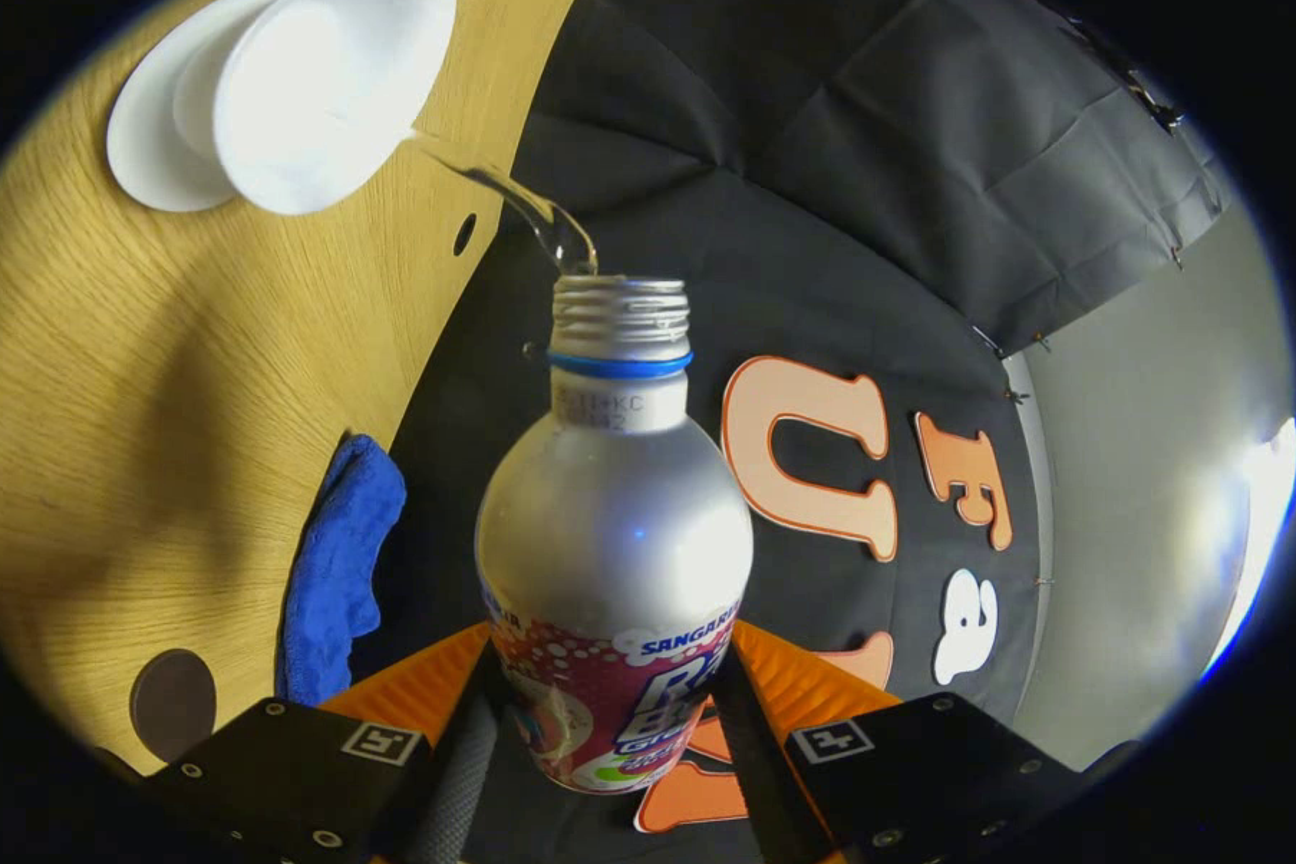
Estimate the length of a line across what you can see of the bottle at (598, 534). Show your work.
Physical span ≈ 5.2 cm
Endpoints: (475, 534), (751, 534)
Span in the image = 751 - 475 = 276 px
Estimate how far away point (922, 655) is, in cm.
51.0
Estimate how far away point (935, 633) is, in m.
0.54
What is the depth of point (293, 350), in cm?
22.2
